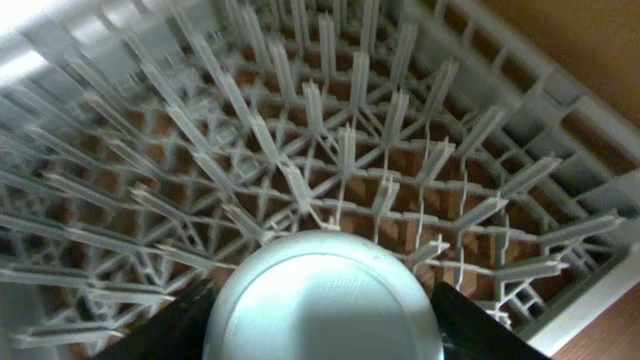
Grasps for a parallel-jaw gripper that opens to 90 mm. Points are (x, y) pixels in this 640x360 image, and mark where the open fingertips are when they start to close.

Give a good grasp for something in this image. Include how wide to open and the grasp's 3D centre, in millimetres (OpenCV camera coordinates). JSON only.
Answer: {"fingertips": [[322, 135], [370, 165]], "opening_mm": 55, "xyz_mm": [27, -27, 307]}

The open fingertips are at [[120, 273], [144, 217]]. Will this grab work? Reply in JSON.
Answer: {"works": false, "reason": "slips"}

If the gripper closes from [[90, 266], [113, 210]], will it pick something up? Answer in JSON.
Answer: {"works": true}

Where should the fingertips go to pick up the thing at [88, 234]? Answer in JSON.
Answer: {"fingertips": [[91, 256], [108, 219]]}

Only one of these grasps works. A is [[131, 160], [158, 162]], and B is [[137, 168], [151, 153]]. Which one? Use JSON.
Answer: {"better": "B", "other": "slips"}

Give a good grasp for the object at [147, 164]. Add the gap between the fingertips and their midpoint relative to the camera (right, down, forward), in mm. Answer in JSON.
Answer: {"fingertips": [[135, 172], [154, 150]], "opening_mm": 31, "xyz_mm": [-187, -19, 352]}

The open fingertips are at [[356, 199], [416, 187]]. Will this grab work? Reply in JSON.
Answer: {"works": true}

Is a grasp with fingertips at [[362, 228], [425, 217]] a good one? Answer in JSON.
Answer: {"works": false, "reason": "misses"}

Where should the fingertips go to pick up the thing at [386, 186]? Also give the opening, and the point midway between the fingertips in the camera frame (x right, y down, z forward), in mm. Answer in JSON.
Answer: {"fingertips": [[354, 188], [418, 202]], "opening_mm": 53, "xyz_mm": [56, 14, 267]}

